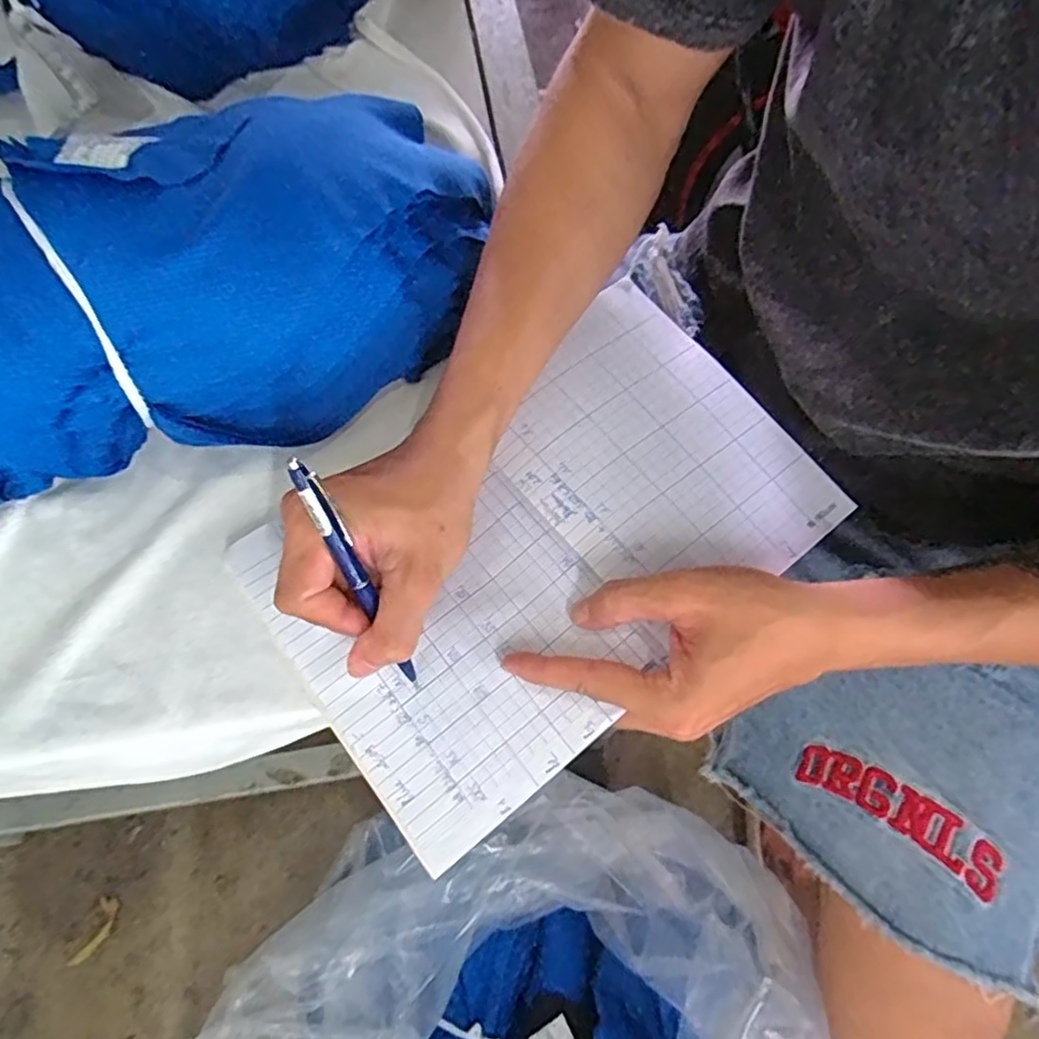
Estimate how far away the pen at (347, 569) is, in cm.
32.3
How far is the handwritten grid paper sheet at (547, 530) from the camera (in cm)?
38.8
